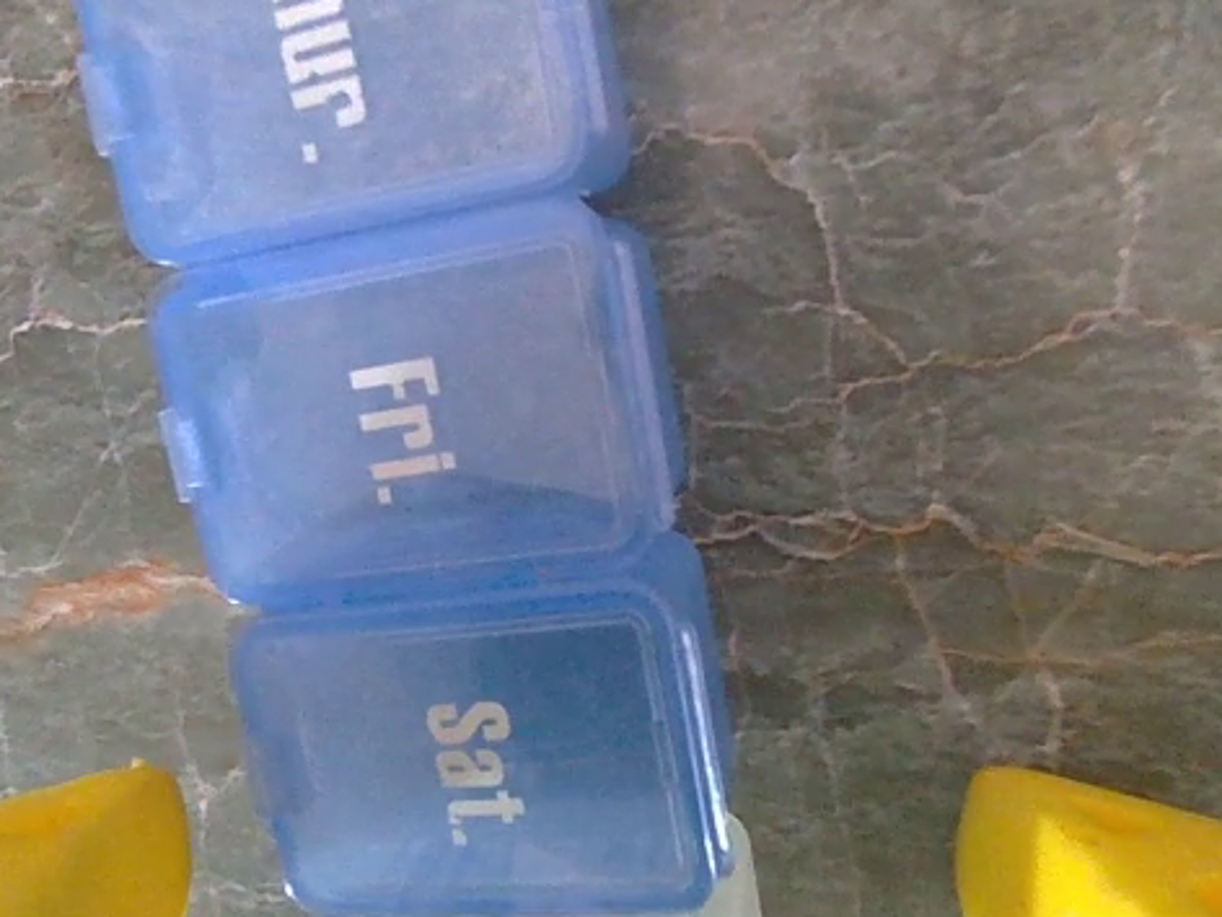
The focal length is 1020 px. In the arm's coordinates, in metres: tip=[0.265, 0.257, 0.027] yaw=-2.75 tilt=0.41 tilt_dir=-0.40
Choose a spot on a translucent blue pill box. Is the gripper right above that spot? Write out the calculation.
Translucent blue pill box: pixel (431, 405)
Going straight down, the gripper lands at: (573, 817)
Error right in the image ≈ -0.007 m
Error up in the image ≈ 0.040 m
Image right, in the arm's axes = (cos(yaw), sin(yaw)) = (cos(-2.75), sin(-2.75)) = (-0.924, -0.382)
Image up, in the arm's axes = (-sin(yaw), cos(yaw)) = (0.382, -0.924)
Move = error right × image right + error up × image up = -0.007 × (-0.924, -0.382) + 0.040 × (0.382, -0.924) = (0.022, -0.034) m
New position = tip + move = (0.265, 0.257) + (0.022, -0.034) = (0.287, 0.223) m
Length of the move = √(0.022² + (-0.034)²) = 0.040 m
Lined up (within 0.02 m)? 0.040 ≥ 0.02, so no
